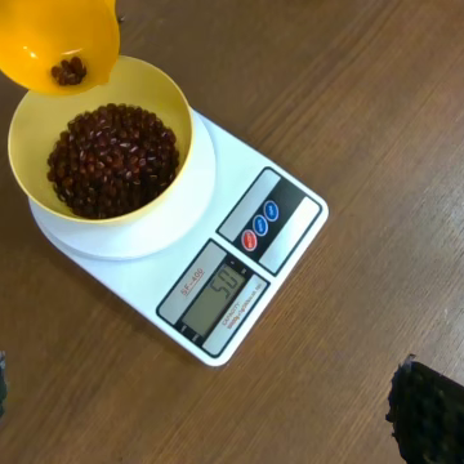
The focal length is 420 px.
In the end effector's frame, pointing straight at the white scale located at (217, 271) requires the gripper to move down.
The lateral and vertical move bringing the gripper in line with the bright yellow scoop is 8.5 centimeters to the left and 6.4 centimeters up.
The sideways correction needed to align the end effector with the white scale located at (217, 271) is 0.9 centimeters to the right.
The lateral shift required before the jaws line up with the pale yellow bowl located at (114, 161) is 6.4 centimeters to the left.
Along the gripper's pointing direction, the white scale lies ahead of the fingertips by 19.4 centimeters.
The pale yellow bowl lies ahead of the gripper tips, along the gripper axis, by 22.0 centimeters.
